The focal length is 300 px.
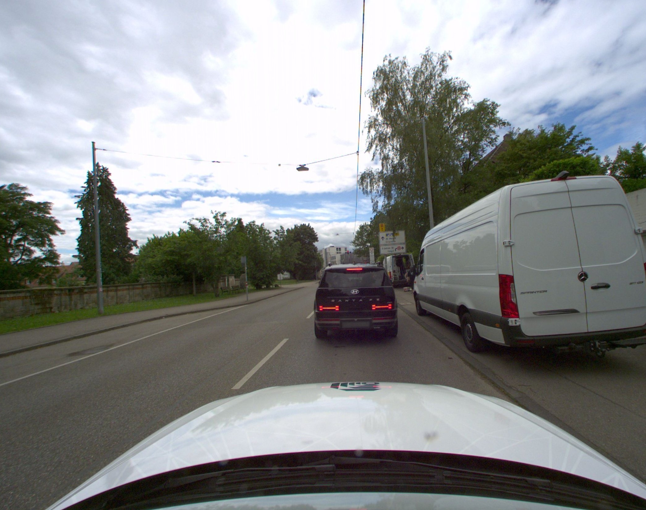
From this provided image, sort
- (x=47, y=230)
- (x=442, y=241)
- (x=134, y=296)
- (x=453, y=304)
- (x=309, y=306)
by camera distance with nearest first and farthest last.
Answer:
1. (x=453, y=304)
2. (x=442, y=241)
3. (x=309, y=306)
4. (x=134, y=296)
5. (x=47, y=230)

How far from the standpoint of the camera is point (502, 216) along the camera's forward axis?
3.88 m

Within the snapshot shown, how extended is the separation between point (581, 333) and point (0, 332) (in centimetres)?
1599

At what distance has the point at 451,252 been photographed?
5.75 metres

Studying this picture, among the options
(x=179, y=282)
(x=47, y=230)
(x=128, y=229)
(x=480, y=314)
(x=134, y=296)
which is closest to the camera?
(x=480, y=314)

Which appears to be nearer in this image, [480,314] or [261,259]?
[480,314]

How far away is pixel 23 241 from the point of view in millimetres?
46765

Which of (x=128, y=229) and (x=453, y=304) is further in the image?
(x=128, y=229)

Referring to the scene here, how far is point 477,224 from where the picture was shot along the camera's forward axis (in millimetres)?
4624

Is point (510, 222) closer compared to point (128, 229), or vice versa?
point (510, 222)

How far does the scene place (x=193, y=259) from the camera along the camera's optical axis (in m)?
22.7

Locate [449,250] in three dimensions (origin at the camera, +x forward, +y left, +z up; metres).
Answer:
(5.97, -2.64, 0.10)

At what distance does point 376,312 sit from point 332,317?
0.92 metres

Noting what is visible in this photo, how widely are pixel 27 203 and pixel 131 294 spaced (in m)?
32.2

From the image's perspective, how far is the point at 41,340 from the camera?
961 centimetres

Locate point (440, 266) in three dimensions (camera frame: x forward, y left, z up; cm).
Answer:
(659, -273, -26)

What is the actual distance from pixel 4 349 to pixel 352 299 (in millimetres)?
9230

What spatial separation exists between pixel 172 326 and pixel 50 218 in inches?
1824

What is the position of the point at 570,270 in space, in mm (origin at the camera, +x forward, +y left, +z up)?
(3574, -3228, -202)

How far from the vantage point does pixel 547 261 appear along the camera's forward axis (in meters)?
3.65

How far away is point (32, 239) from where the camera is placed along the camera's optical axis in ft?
155

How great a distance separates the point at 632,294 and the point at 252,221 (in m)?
31.1

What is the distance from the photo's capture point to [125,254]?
4934 centimetres
